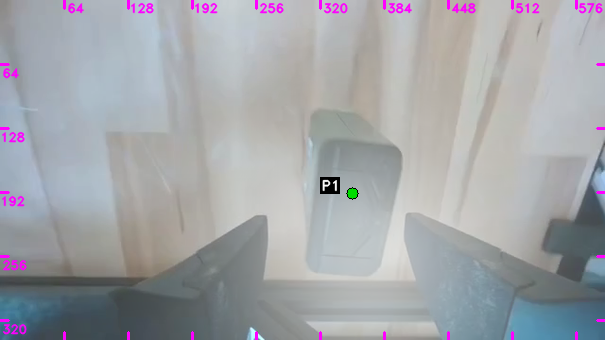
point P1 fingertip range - 1.4 cm.
